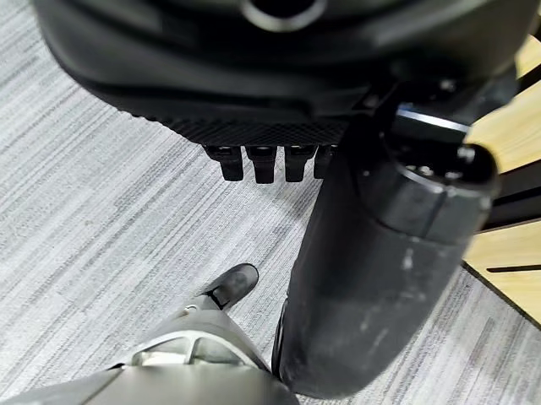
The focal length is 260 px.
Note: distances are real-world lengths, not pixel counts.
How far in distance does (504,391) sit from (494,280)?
279mm

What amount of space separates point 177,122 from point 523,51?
37.5 centimetres

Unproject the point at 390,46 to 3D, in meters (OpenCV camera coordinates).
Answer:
(0.017, -0.027, 0.041)

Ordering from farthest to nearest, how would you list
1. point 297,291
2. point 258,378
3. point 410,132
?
point 258,378
point 297,291
point 410,132

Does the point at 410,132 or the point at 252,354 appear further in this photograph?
the point at 252,354

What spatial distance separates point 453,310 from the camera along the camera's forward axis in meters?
0.659

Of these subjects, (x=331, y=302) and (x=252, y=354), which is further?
(x=252, y=354)

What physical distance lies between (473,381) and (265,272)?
58.3 centimetres

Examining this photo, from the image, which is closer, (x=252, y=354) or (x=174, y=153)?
(x=252, y=354)

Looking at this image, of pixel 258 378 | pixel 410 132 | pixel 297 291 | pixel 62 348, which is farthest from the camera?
pixel 62 348

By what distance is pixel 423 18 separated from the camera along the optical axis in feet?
0.122

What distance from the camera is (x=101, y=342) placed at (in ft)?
1.705

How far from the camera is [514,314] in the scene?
26.74 inches

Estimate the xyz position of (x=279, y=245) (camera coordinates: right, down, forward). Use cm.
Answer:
(-0.8, 7.3, 60.5)

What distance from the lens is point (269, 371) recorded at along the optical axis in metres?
0.127

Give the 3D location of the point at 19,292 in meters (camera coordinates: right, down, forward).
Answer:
(-0.539, 0.157, 0.518)

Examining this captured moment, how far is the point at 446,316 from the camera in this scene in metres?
0.653

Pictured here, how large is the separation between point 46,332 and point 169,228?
30.8 cm

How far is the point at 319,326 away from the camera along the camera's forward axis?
6.8 cm

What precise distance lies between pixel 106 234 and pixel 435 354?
2.688 ft

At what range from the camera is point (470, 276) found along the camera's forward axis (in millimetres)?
682

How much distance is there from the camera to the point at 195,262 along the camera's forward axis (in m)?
0.573

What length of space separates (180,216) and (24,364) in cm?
41.1
